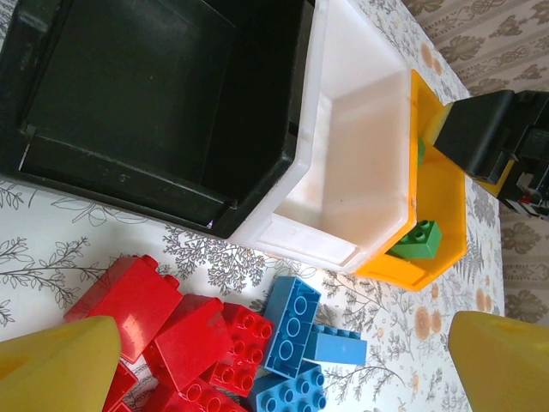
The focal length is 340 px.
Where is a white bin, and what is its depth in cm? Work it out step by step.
Position in the image: (334, 218)
Opposite edges: (306, 262), (387, 42)
Size in pixels = sqrt((387 - 306)^2 + (262 - 42)^2) = 234 px
Physical size ≈ 18.3 cm
Depth = focal length * physical size / size in pixels = 340 * 18.3 / 234 = 26.6 cm
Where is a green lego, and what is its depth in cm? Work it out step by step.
Position in the image: (420, 244)
Opposite edges: (407, 258), (439, 228)
Size in pixels = sqrt((439 - 407)^2 + (258 - 228)^2) = 44 px
Physical size ≈ 4.0 cm
Depth = focal length * physical size / size in pixels = 340 * 4.0 / 44 = 30.9 cm
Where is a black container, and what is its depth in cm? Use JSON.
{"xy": [155, 109], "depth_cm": 20.6}
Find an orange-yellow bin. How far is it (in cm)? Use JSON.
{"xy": [441, 180], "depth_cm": 35.3}
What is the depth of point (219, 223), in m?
0.19
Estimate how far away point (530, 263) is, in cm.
66.5
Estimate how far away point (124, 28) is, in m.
0.20
